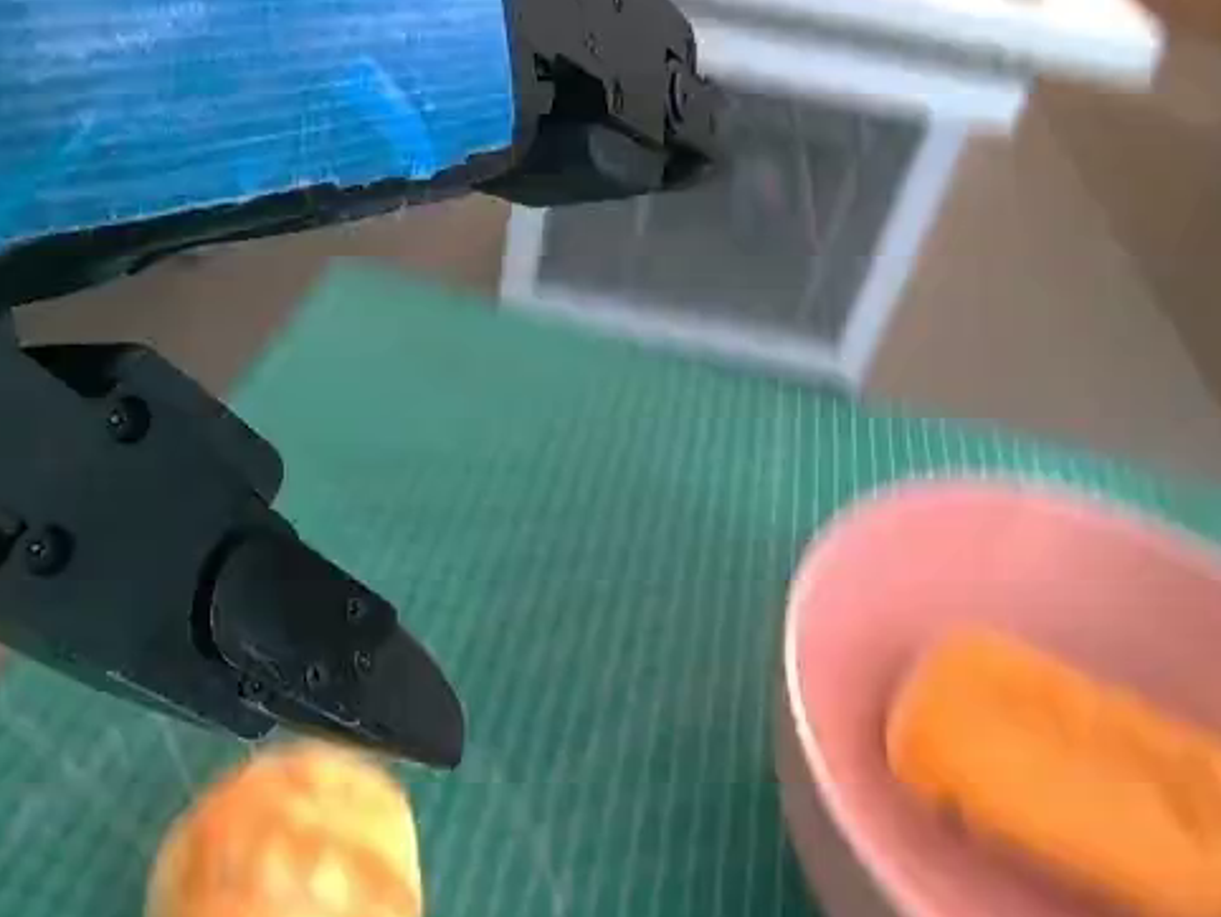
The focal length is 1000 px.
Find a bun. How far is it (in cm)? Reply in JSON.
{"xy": [284, 852], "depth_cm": 26.1}
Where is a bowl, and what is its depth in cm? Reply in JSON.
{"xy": [852, 743], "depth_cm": 32.5}
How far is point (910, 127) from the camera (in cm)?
147.8
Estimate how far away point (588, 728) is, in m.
0.355
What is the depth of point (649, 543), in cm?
43.2
